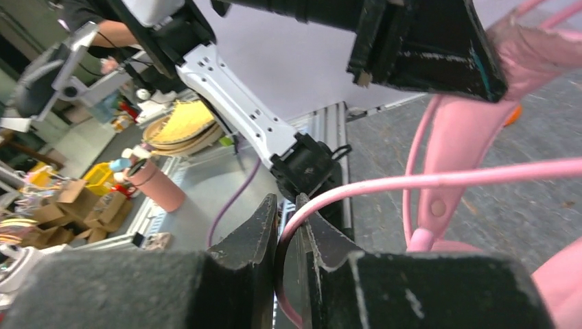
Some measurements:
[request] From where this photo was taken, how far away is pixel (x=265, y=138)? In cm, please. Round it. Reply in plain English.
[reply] Looking through the camera, pixel (x=265, y=138) is about 41 centimeters away.
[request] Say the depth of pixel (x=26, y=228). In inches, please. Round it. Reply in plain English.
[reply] In this image, the depth of pixel (x=26, y=228) is roughly 88 inches.
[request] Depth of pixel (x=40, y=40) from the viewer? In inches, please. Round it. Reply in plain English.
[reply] Pixel (x=40, y=40) lies at roughly 173 inches from the camera.
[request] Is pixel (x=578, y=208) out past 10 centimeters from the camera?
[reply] yep
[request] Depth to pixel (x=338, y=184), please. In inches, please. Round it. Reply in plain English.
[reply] In this image, the depth of pixel (x=338, y=184) is roughly 21 inches.
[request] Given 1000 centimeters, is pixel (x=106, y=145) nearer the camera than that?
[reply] yep
